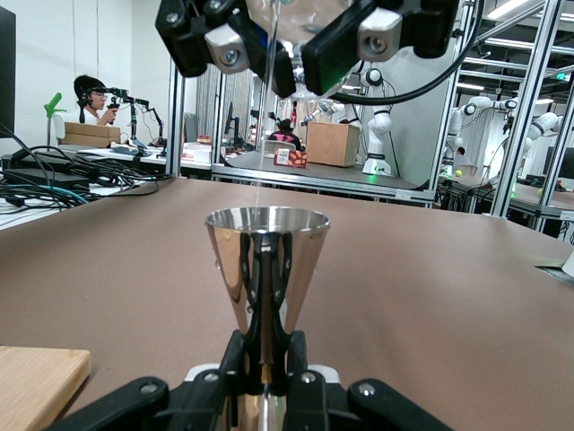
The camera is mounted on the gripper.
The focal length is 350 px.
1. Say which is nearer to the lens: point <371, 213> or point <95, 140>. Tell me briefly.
Of point <371, 213> and point <95, 140>, the shallower in depth is point <371, 213>.
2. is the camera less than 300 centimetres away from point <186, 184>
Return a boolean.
true
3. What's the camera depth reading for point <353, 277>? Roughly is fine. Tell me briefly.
The distance from the camera to point <353, 277> is 51 centimetres.
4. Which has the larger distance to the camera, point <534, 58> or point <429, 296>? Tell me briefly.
Given point <534, 58> and point <429, 296>, the farther one from the lens is point <534, 58>.
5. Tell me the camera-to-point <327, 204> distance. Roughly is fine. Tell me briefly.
The z-distance from the camera to point <327, 204> is 110 centimetres.
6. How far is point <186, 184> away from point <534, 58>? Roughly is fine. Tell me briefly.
Straight-line distance, point <186, 184> to point <534, 58>: 122 centimetres.
